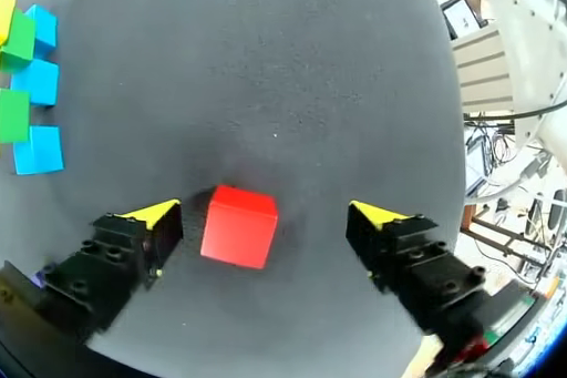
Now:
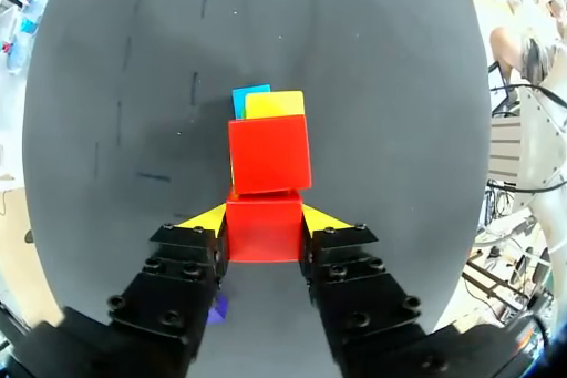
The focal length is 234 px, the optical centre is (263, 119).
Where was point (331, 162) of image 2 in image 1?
[106, 73]
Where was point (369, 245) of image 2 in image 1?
on the gripper
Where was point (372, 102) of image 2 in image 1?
out of view
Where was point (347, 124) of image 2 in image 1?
[124, 18]
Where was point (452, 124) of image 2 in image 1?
out of view
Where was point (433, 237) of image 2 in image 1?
[363, 197]
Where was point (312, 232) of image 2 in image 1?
on the gripper
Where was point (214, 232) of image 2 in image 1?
on the gripper
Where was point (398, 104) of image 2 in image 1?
out of view
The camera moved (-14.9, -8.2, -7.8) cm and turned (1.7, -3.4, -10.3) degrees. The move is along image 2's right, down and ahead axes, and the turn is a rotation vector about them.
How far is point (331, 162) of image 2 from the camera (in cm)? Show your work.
Same point in image 1: (106, 73)
Lens distortion: too large to triangulate
Depth ≈ 20.7 cm
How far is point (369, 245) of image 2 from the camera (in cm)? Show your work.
Same point in image 1: it moves with the camera, so can't triangulate
Depth ≈ 7.0 cm
